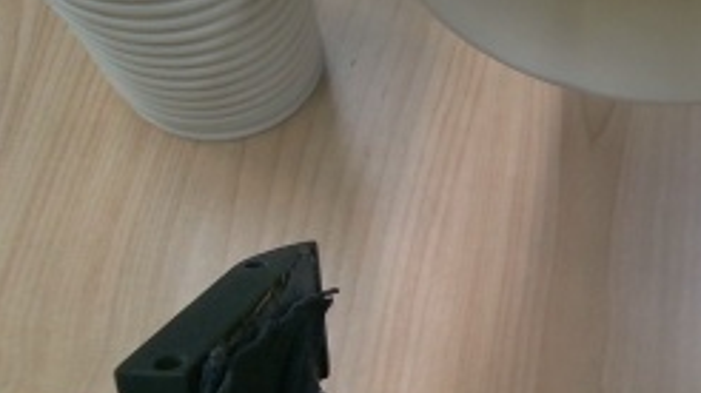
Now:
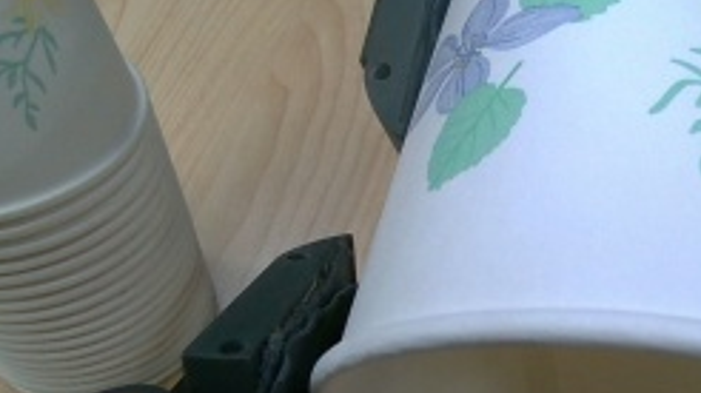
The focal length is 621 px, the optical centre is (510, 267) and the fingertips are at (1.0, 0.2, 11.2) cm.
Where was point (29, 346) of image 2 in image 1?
[153, 70]
